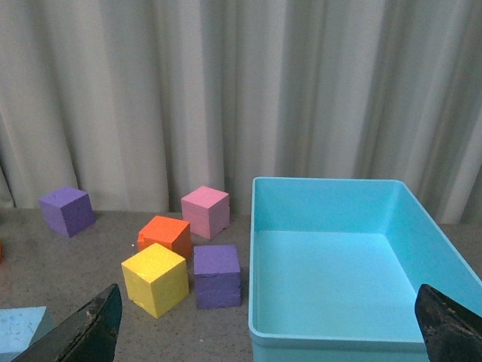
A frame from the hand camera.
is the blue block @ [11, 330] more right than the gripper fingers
No
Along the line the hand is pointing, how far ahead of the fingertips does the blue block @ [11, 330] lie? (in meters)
Close to 0.183 meters.
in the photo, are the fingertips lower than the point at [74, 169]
Yes.
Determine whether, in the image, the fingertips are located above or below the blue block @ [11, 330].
The fingertips appear above the blue block @ [11, 330] in the image.
